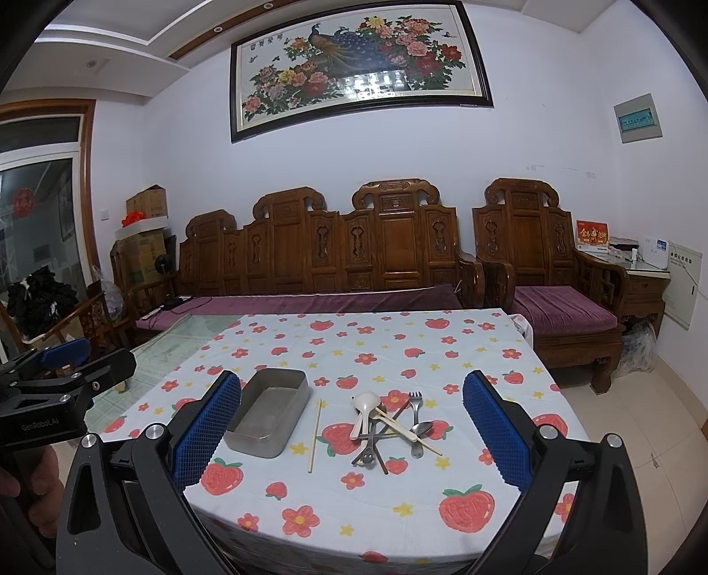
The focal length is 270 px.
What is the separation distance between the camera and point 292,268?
68.01 inches

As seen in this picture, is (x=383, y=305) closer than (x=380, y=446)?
No

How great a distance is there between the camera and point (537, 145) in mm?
1226

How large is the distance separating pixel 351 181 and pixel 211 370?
4.452 feet

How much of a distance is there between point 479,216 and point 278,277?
1326mm

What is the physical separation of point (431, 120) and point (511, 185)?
2.052ft

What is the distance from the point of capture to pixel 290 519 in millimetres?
281

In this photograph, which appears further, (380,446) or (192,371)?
(192,371)

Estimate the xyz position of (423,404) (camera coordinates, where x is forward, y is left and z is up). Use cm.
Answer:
(50.3, -14.2, -21.1)

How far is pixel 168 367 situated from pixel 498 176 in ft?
6.188

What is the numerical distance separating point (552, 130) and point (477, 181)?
712 millimetres

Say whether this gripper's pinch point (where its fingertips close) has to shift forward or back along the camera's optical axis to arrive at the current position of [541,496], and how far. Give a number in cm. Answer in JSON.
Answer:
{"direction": "back", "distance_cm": 8.8}

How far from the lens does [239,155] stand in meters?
1.676

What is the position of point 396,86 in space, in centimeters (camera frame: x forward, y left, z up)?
(131.9, -27.9, 133.5)

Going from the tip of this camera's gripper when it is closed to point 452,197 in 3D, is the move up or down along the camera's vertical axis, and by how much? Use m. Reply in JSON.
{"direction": "up", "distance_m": 0.643}

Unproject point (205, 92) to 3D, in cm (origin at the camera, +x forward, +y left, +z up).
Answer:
(153.9, 123.0, 172.2)

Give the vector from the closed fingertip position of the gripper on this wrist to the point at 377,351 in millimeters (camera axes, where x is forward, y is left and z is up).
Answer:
(595, -67, -106)

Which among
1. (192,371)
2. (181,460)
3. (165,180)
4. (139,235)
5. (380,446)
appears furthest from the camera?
(165,180)

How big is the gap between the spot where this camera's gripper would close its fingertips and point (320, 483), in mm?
333

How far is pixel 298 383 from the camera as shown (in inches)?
22.90

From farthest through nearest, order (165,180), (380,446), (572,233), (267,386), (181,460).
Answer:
(165,180) > (572,233) > (267,386) > (380,446) > (181,460)

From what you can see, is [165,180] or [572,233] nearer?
[572,233]

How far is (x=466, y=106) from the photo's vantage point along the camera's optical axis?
1.272 metres

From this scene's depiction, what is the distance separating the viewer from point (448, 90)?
49.36 inches

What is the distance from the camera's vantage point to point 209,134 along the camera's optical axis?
5.457 feet

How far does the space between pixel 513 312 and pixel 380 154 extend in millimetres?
1181

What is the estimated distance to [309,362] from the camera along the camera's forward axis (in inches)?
27.76
